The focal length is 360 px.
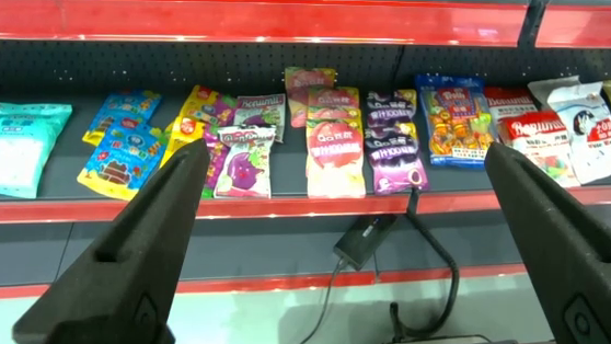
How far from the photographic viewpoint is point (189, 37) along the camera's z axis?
34.4 cm

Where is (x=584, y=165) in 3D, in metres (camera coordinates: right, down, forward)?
(0.600, -0.013, 0.737)

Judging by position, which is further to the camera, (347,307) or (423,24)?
(347,307)

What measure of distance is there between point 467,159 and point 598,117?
34.1 cm

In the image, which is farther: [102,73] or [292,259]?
[292,259]

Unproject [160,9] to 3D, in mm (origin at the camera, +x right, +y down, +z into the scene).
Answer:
(-132, -149, 333)

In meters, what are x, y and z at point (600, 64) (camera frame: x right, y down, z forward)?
(0.721, -0.264, 0.834)

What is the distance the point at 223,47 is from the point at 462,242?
2.871 ft

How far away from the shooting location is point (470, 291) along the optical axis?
108.1 centimetres

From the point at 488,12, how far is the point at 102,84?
792 mm

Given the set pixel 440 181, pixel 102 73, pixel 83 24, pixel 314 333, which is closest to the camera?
pixel 83 24

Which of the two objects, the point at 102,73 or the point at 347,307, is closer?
the point at 102,73

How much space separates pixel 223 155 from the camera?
28.05 inches

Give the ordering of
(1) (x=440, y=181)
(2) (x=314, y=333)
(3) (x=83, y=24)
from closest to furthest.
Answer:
(3) (x=83, y=24) < (1) (x=440, y=181) < (2) (x=314, y=333)

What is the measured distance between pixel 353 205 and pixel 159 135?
1.393 feet

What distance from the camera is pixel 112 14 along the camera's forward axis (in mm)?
335

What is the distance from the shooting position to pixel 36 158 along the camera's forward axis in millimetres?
690

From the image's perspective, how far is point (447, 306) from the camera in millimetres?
1039

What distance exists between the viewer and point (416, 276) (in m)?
1.052

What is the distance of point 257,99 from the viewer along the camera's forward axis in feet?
2.670

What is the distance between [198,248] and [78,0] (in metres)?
0.808

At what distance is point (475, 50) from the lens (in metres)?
0.777

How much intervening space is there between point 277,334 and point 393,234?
0.444 metres
